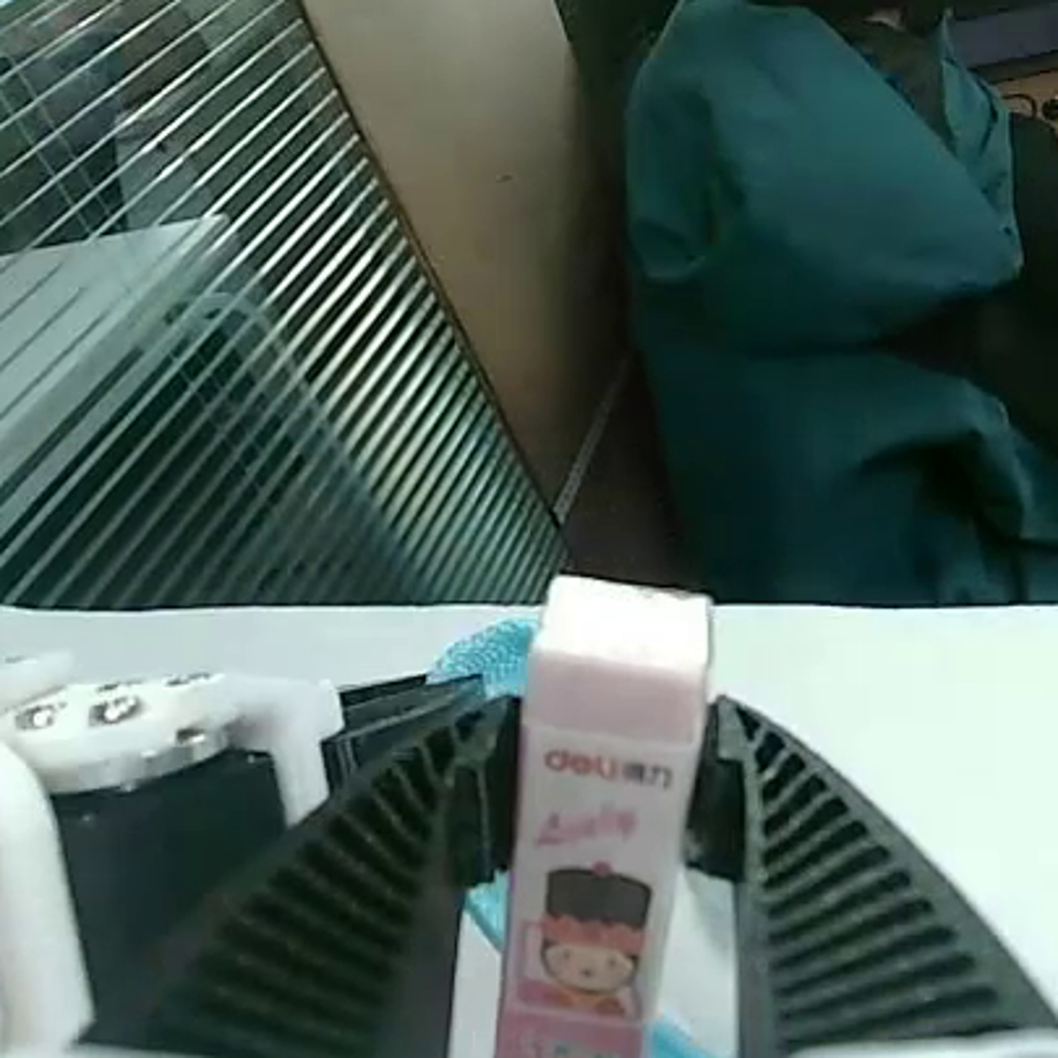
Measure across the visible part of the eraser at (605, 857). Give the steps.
Physical span ≈ 1.8 cm
Opposite edges: (519, 845), (676, 868)
Apparent span = sqrt((676 - 519)^2 + (868 - 845)^2) = 159 px
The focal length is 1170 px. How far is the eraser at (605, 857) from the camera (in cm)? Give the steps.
Distance from the camera = focal length * physical span / apparent span = 1170 * 1.8 / 159 = 13.2 cm
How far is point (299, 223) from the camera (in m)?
0.929
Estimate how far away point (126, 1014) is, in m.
0.083
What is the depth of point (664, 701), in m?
0.124
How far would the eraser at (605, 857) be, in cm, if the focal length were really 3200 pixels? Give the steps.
Distance from the camera = focal length * physical span / apparent span = 3200 * 1.8 / 159 = 36.2 cm
